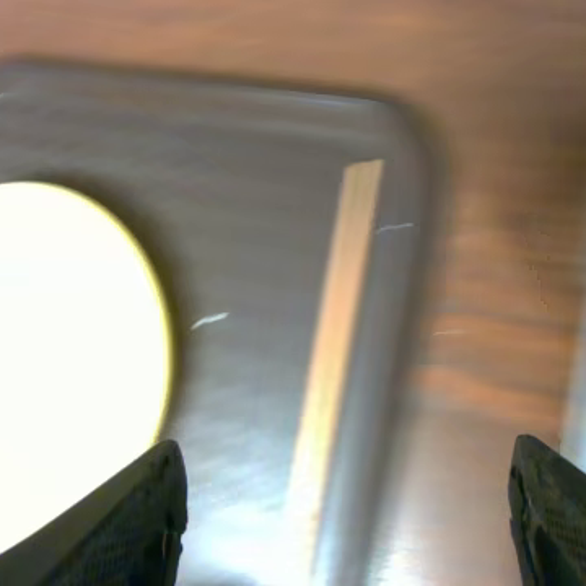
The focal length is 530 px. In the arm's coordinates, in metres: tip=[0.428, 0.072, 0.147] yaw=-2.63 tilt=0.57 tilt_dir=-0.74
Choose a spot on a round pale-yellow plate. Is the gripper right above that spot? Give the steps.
Round pale-yellow plate: pixel (4, 363)
Spot straight below the gripper: (403, 401)
Gap right in the picture ≈ -0.214 m
Gap up in the picture ≈ 0.016 m
Picture right, in the arm's axes = (cos(yaw), sin(yaw)) = (cos(-2.63), sin(-2.63)) = (-0.872, -0.490)
Picture up, in the arm's axes = (-sin(yaw), cos(yaw)) = (0.490, -0.872)
Move = gap right × picture right + gap up × picture up = -0.214 × (-0.872, -0.490) + 0.016 × (0.490, -0.872) = (0.194, 0.091) m
Goal = tip + move = (0.428, 0.072) + (0.194, 0.091) = (0.622, 0.163) m
Distance to move = √(0.194² + 0.091²) = 0.214 m
Lined up (within 0.02 m)? 0.214 ≥ 0.02, so no
